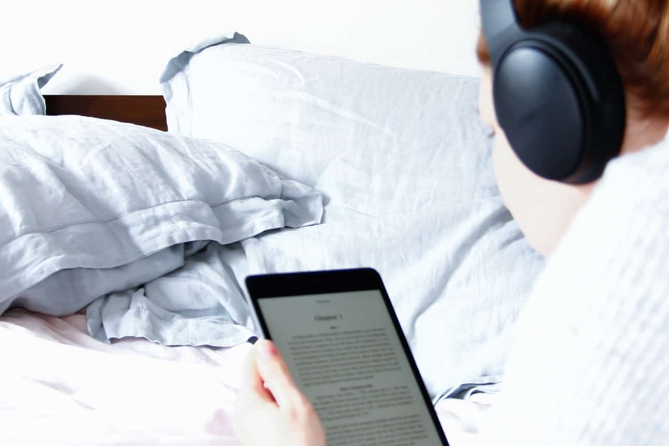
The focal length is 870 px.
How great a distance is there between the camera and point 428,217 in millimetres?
1258

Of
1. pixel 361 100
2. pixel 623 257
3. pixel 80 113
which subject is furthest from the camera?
pixel 80 113

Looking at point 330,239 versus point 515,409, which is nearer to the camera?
point 515,409

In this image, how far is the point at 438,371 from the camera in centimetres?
112

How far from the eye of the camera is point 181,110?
66.4 inches

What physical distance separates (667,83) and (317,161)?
0.93m

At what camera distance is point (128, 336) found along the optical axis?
1166 millimetres

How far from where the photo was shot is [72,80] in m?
1.79

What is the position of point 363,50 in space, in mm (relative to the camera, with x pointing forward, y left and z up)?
(1859, -63, 371)

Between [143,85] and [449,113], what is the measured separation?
724 millimetres

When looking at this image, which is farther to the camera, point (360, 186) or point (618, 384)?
point (360, 186)

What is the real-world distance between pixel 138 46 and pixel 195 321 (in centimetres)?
81

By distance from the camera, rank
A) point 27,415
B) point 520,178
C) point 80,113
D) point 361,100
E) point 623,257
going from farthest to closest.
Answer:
point 80,113 > point 361,100 > point 27,415 > point 520,178 > point 623,257

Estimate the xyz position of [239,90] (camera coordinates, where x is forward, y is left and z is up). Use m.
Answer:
(1.52, 0.17, 0.23)

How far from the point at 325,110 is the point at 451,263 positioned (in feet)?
1.22

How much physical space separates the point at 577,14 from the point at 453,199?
2.68ft

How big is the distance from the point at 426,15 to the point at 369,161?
1.96 ft

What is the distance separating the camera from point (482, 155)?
135 centimetres

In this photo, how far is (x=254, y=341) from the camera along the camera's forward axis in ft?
3.88

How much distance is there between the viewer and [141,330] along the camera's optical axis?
1.15m

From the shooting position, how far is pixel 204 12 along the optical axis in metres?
1.81

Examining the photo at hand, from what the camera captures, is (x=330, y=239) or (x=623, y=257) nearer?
(x=623, y=257)

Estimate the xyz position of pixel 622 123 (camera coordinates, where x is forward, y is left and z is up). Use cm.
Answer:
(52, -17, 6)
